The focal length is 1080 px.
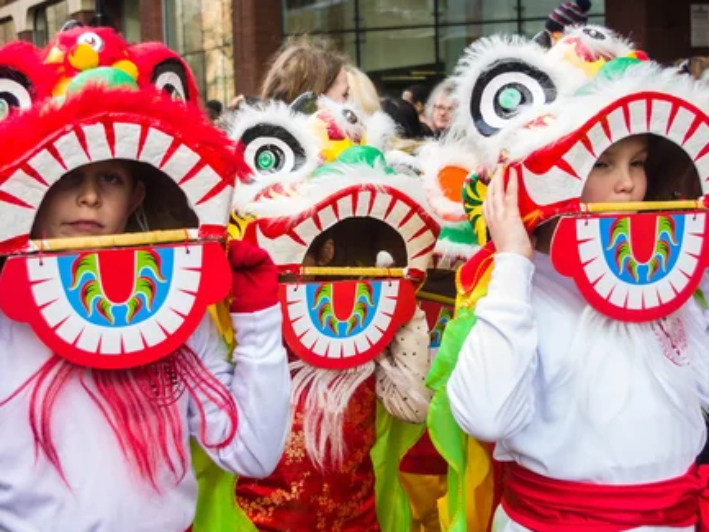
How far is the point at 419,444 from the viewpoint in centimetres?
329

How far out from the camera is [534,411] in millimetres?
2311

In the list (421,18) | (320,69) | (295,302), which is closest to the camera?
(295,302)

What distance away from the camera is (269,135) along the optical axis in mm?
3333

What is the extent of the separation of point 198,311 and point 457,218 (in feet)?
4.01

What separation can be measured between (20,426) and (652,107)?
1419 mm

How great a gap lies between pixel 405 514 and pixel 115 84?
1.79 m

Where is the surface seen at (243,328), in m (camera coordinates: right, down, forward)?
(-0.22, 0.12, 2.12)

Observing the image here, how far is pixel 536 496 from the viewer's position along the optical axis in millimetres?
2335

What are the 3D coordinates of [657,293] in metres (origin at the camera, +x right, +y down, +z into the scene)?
(0.65, 0.06, 2.31)

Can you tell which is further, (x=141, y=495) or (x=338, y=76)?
(x=338, y=76)

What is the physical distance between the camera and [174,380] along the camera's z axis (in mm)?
2127

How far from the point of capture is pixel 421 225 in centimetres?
300

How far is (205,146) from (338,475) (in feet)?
4.50

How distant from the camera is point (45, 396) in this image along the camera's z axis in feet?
6.53

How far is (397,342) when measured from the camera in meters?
3.06

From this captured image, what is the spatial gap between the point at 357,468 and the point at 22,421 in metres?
1.34

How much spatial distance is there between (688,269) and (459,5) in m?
12.0

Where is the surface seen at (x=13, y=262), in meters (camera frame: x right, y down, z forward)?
(-0.60, -0.01, 1.90)

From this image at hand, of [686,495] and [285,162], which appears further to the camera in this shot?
[285,162]

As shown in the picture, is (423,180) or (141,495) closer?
(141,495)

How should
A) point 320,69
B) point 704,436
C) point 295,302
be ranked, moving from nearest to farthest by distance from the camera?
1. point 704,436
2. point 295,302
3. point 320,69

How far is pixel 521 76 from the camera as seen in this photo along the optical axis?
8.23 ft
